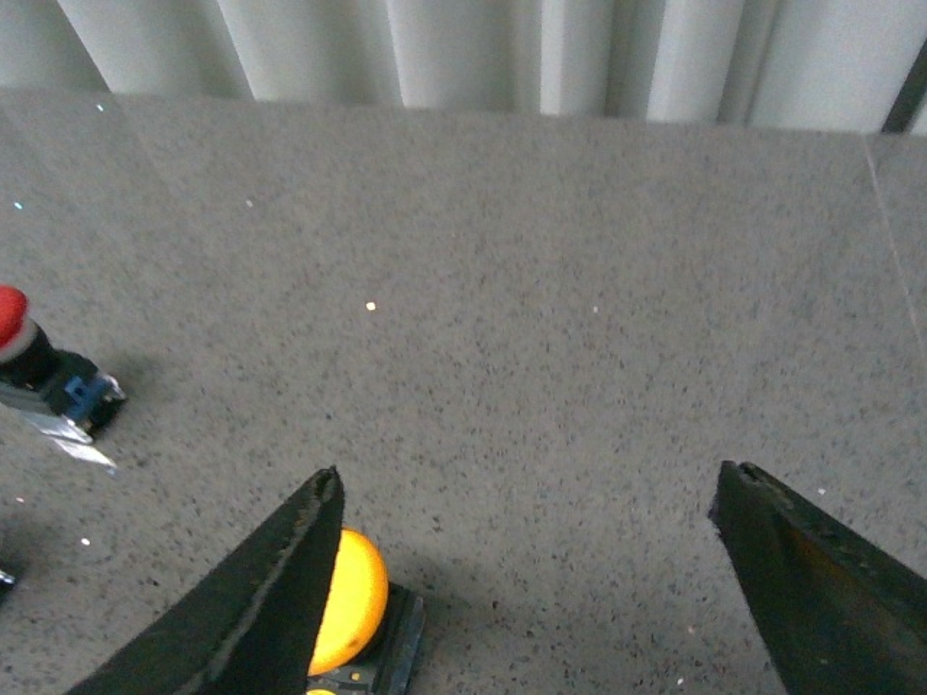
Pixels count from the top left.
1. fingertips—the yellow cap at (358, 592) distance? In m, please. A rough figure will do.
0.07 m
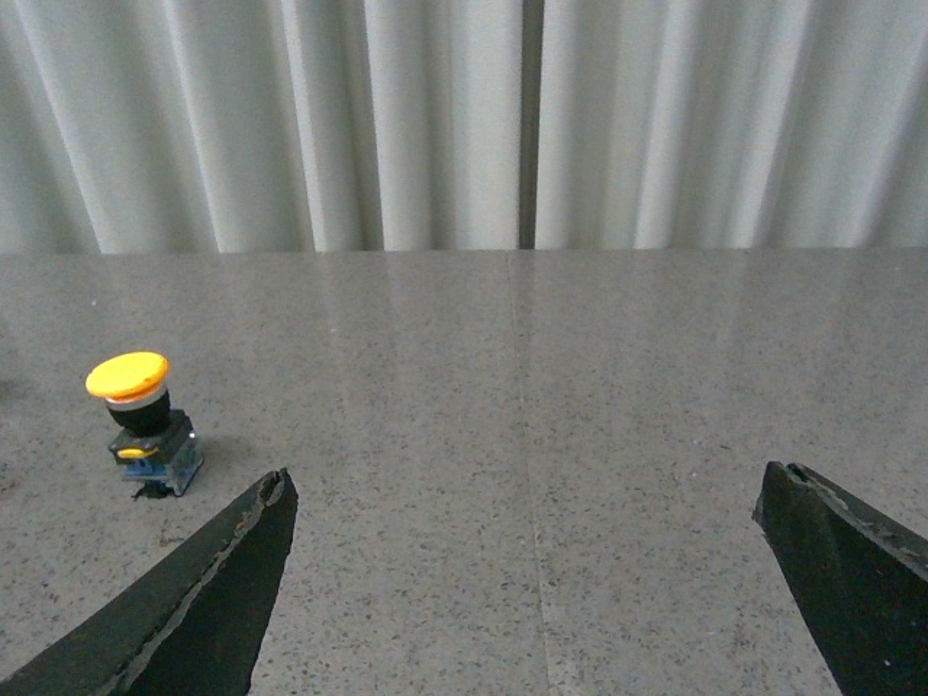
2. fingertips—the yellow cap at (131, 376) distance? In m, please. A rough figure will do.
0.26 m
